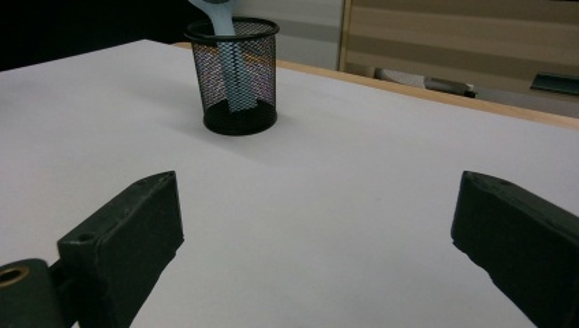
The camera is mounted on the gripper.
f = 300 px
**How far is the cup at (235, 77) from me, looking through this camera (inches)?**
10.9 in

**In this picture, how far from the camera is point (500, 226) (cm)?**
7.5 cm

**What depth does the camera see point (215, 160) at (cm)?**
27.3 cm

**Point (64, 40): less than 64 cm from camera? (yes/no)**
No

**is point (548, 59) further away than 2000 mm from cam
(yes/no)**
No

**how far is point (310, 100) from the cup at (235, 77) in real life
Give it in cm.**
13.4 cm

